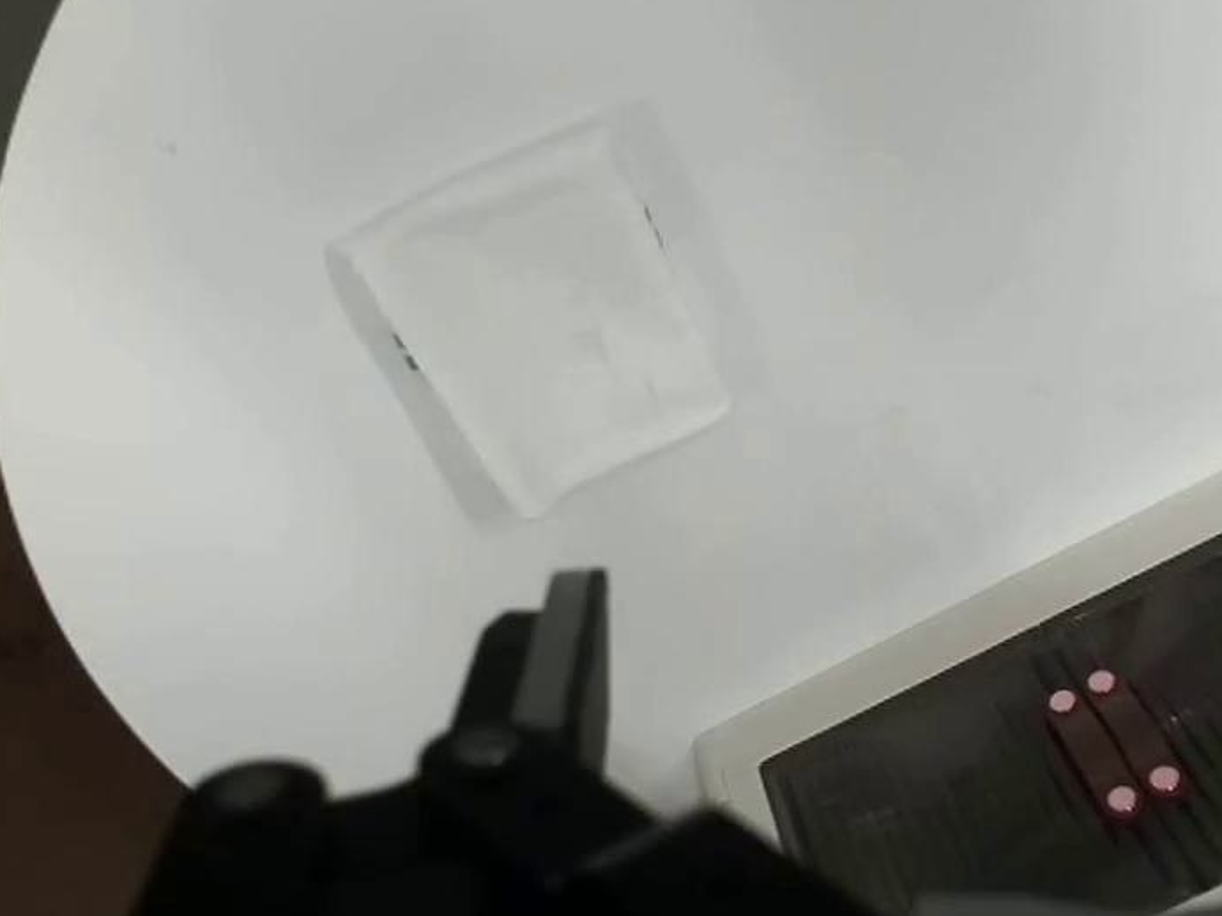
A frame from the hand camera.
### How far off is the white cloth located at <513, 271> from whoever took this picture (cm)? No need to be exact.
63 centimeters

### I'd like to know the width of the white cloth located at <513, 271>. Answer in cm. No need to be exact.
13 centimeters

